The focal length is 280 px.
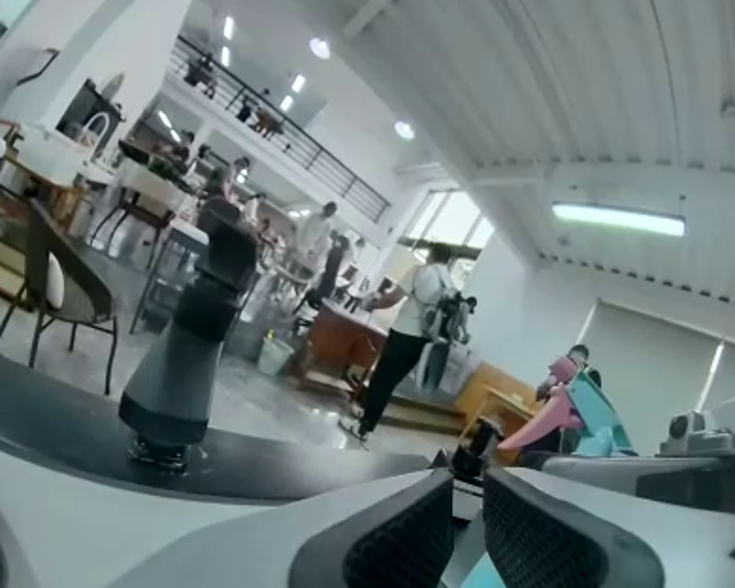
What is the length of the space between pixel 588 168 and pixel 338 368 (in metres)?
2.786

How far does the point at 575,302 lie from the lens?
10.367 ft

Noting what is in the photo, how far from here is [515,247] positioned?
353.0 cm

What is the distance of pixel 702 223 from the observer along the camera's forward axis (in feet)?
4.243

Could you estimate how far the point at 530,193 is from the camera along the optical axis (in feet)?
9.036

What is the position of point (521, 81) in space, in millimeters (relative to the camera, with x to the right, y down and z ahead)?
(1000, -1621, 1669)

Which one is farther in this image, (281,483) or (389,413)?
(389,413)

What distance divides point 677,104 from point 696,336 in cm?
277.3

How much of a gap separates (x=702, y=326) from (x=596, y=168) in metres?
2.346

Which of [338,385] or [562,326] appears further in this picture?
[562,326]

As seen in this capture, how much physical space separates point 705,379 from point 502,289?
3150 millimetres

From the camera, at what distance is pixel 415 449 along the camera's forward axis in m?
2.305

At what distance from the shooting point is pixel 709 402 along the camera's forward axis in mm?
1485

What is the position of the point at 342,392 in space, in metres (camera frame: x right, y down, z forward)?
(-0.266, 0.922, 2.656)

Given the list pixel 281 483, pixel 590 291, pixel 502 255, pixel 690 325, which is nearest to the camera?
pixel 281 483

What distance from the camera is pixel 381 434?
2.313 m

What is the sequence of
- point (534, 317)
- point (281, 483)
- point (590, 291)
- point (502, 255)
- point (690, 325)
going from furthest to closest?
point (502, 255) > point (534, 317) > point (590, 291) > point (690, 325) > point (281, 483)

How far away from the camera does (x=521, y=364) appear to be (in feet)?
11.320

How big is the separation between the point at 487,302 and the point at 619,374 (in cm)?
230.4

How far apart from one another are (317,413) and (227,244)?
86.47 inches

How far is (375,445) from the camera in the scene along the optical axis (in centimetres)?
207.2

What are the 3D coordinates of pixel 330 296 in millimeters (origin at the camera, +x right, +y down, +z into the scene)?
(-382, 27, 3057)

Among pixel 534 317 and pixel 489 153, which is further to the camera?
pixel 534 317
